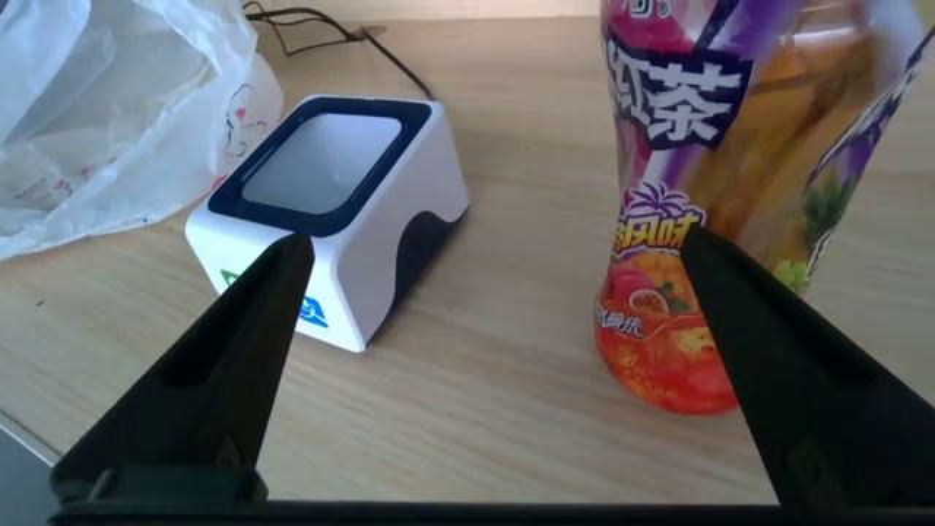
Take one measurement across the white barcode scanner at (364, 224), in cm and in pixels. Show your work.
Real span ≈ 10.4 cm
Endpoints: (261, 144), (422, 270)
Span in the image = √((422 − 261)² + (270 − 144)²) = 204 px
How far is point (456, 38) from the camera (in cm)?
44.0
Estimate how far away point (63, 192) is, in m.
0.363
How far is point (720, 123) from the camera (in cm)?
9.7
